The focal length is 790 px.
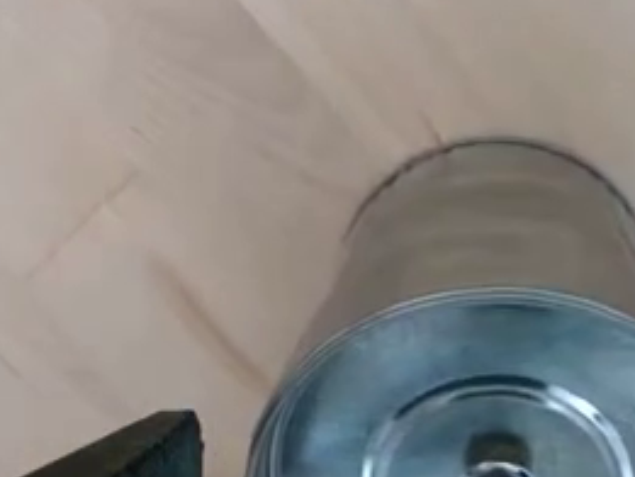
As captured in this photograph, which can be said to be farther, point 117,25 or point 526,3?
point 117,25

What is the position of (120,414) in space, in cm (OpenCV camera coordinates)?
(-5.6, 5.1, 23.2)

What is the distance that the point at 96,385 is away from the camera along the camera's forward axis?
230 mm

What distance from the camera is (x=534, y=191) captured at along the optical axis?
0.15 meters

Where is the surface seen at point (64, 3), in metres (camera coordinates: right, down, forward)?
(-0.057, -0.053, 0.192)

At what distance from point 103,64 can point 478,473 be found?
0.13 m

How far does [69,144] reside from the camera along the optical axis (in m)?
0.20

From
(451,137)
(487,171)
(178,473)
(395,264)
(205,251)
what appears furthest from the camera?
(205,251)

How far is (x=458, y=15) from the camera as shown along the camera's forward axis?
0.566 ft

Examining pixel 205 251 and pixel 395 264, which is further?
pixel 205 251

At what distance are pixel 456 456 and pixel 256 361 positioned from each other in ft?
0.35

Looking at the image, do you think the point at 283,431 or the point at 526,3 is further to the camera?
the point at 526,3

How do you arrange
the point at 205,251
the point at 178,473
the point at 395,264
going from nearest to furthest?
the point at 178,473
the point at 395,264
the point at 205,251

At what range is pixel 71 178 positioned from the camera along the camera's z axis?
0.682ft

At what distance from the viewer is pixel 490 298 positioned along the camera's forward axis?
103 millimetres

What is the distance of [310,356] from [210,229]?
99 mm

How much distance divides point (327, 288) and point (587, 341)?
104mm

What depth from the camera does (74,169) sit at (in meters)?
0.21

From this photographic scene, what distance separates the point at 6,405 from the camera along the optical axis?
0.785 ft

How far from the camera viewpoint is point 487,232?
12.3cm

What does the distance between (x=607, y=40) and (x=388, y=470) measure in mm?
107

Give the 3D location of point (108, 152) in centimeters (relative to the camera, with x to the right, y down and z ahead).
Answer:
(-5.1, -2.1, 20.3)
